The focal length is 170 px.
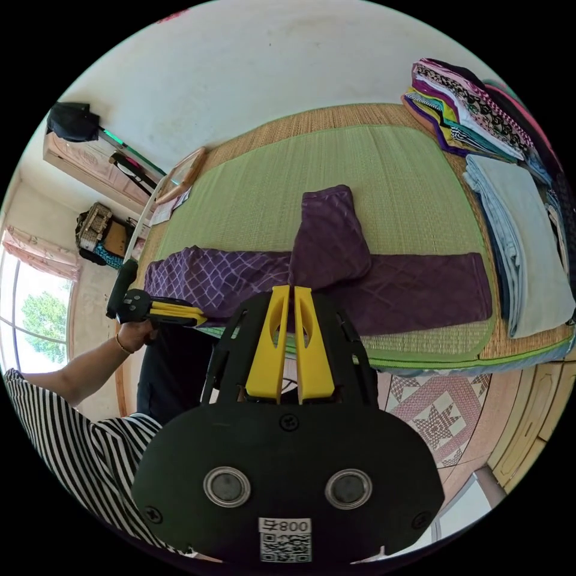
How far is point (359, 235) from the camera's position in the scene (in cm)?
42.6

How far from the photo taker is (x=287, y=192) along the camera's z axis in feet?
1.948

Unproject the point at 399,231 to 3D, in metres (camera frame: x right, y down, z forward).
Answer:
(0.324, -0.177, 0.397)

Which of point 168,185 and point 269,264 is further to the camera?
point 168,185

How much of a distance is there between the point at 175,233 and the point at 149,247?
1.412ft

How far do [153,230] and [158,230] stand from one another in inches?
5.28

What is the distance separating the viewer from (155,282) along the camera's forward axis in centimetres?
79.4

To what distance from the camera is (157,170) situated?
1169 millimetres

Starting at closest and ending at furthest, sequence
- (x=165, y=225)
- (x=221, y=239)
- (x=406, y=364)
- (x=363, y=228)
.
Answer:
(x=406, y=364), (x=363, y=228), (x=221, y=239), (x=165, y=225)

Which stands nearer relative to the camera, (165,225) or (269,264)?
(269,264)

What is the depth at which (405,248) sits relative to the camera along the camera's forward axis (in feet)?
1.256

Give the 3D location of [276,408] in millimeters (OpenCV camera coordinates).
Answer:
(-3, 39, 50)

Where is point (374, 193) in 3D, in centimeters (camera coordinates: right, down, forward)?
(29.0, -32.7, 44.6)

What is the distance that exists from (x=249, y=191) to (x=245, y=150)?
1.528 ft

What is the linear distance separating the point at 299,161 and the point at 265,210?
293mm

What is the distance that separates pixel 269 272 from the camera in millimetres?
493

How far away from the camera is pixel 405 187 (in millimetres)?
404

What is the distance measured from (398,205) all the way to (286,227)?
37.9 cm

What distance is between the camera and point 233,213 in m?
0.702

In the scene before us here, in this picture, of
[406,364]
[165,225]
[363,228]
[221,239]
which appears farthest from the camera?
[165,225]

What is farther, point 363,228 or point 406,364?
point 363,228

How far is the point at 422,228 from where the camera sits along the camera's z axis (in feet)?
1.207

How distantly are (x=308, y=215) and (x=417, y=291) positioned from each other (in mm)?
384
